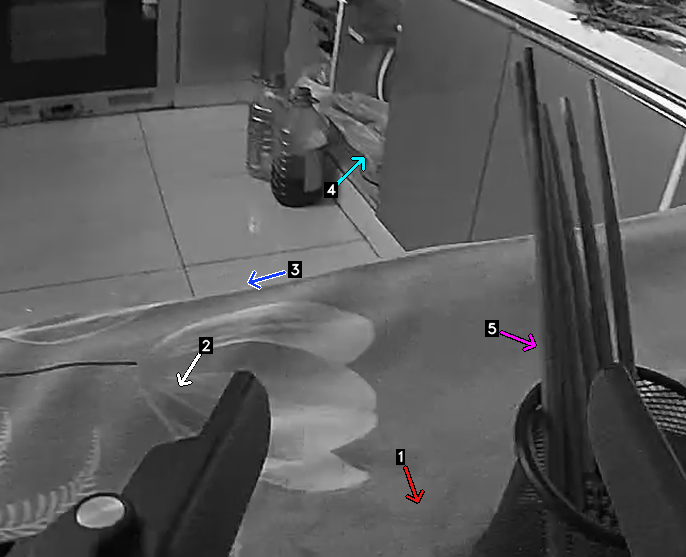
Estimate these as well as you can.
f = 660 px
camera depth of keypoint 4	176.3cm.
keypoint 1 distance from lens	29.6cm.
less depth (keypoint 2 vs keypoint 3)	Keypoint 2.
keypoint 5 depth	39.2cm.
